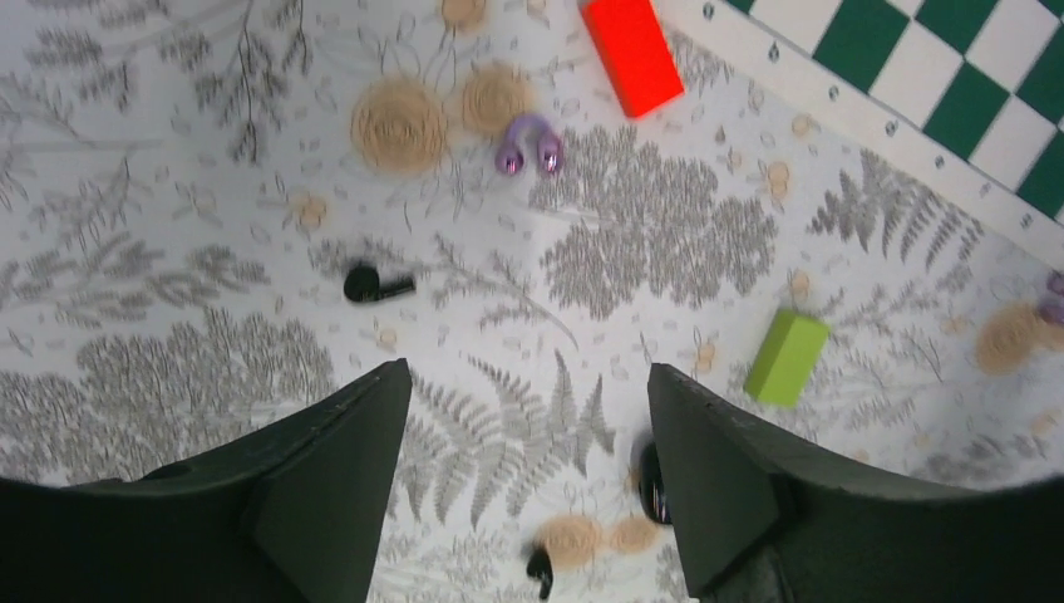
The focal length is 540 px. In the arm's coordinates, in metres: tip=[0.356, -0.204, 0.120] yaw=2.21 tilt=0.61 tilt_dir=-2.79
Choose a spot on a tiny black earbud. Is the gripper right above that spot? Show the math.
Tiny black earbud: at (364, 292)
Where the gripper would land: (484, 281)
Offset right in the image ≈ -0.054 m
Offset up in the image ≈ 0.000 m
Image right, in the arm's axes = (cos(yaw), sin(yaw)) = (cos(2.21), sin(2.21)) = (-0.597, 0.803)
Image up, in the arm's axes = (-sin(yaw), cos(yaw)) = (-0.803, -0.597)
Move = offset right × image right + offset up × image up = -0.054 × (-0.597, 0.803) + 0.000 × (-0.803, -0.597) = (0.032, -0.043) m
Target = tip + move = (0.356, -0.204) + (0.032, -0.043) = (0.388, -0.247) m
Length of the move = √(0.032² + (-0.043)²) = 0.054 m
Lined up (within 0.02 m)? 0.054 ≥ 0.02, so no
